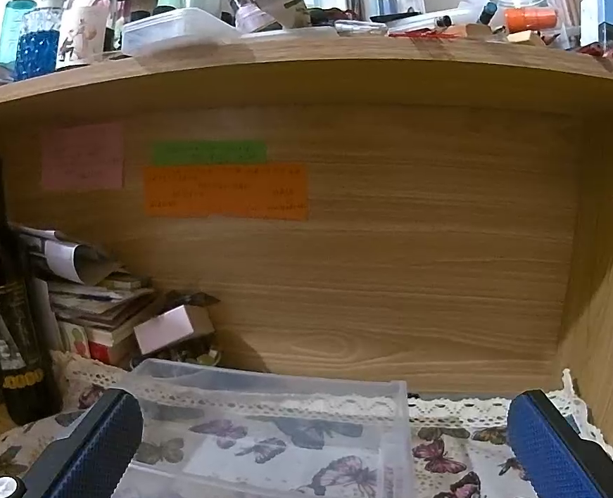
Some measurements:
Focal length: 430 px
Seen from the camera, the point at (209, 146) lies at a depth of 0.492m.
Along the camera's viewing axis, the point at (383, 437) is 0.399m out.
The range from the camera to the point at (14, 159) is 0.538m.
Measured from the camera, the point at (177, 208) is 0.514m away.
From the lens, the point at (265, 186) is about 0.492m away.
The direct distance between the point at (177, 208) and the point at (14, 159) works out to 0.297m.
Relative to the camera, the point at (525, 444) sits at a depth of 0.092m.
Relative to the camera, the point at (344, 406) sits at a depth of 0.379m.
